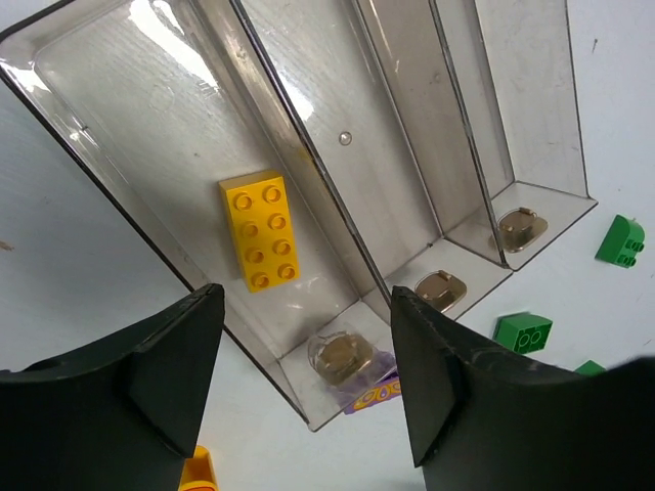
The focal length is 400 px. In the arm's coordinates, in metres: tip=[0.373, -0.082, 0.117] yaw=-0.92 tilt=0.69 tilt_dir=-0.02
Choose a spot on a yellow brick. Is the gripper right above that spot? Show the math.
Yellow brick: at (256, 196)
Going straight down, the gripper lands at: (242, 233)
Gap right in the picture ≈ 0.008 m
Gap up in the picture ≈ 0.019 m
Picture right, in the arm's axes = (cos(yaw), sin(yaw)) = (cos(-0.92), sin(-0.92)) = (0.606, -0.796)
Picture up, in the arm's axes = (-sin(yaw), cos(yaw)) = (0.796, 0.606)
Move = gap right × picture right + gap up × picture up = 0.008 × (0.606, -0.796) + 0.019 × (0.796, 0.606) = (0.020, 0.005) m
Target = tip + move = (0.373, -0.082) + (0.020, 0.005) = (0.393, -0.077) m
Distance to move = √(0.020² + 0.005²) = 0.021 m
Lined up (within 0.02 m)? 0.021 ≥ 0.02, so no
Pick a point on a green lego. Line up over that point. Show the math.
Green lego: at (621, 244)
Going straight down, the gripper lands at: (242, 233)
Gap right in the picture ≈ 0.376 m
Gap up in the picture ≈ -0.068 m
Picture right, in the arm's axes = (cos(yaw), sin(yaw)) = (cos(-0.92), sin(-0.92)) = (0.606, -0.796)
Picture up, in the arm's axes = (-sin(yaw), cos(yaw)) = (0.796, 0.606)
Move = gap right × picture right + gap up × picture up = 0.376 × (0.606, -0.796) + (-0.068) × (0.796, 0.606) = (0.174, -0.341) m
Target = tip + move = (0.373, -0.082) + (0.174, -0.341) = (0.547, -0.423) m
Distance to move = √(0.174² + (-0.341)²) = 0.383 m
Lined up already (within 0.02 m)? 0.383 ≥ 0.02, so no
